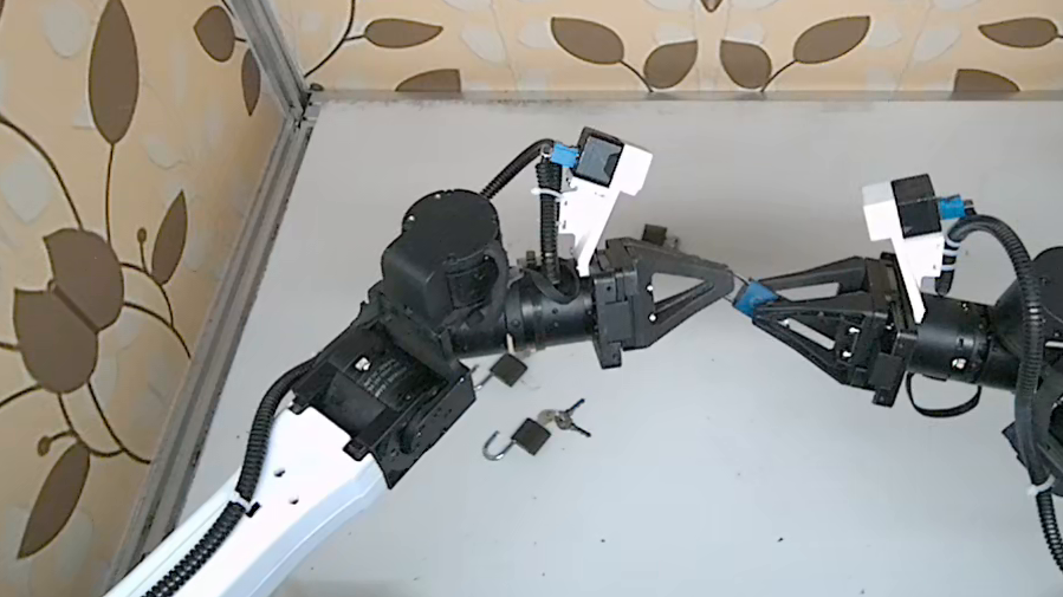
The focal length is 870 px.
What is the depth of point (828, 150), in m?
1.22
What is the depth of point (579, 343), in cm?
57.6
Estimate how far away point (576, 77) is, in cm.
124.3
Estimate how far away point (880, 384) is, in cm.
57.1
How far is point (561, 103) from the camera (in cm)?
122.7
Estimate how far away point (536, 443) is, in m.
0.91
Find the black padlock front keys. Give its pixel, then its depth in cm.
(532, 435), 91.5 cm
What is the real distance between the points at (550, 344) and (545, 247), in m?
0.07
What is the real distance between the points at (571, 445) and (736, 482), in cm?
17.6
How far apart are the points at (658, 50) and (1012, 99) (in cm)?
52.0
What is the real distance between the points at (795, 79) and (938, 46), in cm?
19.9
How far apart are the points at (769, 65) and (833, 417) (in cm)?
52.2
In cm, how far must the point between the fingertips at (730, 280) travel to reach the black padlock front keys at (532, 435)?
40.9
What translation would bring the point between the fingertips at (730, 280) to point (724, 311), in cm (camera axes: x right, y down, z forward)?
-0.4, 2.1, 0.0
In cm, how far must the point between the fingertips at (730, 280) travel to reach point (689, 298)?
3.1
